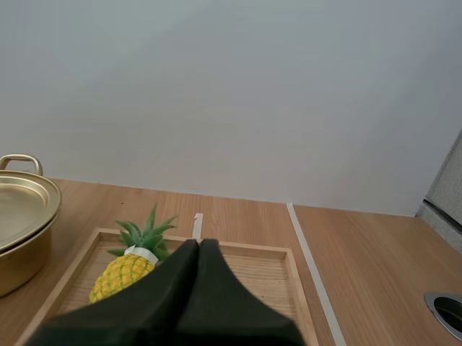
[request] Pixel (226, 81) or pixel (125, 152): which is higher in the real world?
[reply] pixel (226, 81)
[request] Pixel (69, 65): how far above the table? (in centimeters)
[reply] 19.8 cm
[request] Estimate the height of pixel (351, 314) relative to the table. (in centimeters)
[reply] 0.0 cm
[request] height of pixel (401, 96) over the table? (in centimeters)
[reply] 22.1 cm
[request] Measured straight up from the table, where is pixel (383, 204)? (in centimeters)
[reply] 2.1 cm
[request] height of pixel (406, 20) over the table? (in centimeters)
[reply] 32.2 cm
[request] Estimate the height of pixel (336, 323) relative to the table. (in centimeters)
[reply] 0.0 cm
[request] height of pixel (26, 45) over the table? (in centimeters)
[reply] 21.6 cm
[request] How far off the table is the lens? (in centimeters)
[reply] 27.2 cm
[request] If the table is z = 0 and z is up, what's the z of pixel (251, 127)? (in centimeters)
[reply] 13.9 cm
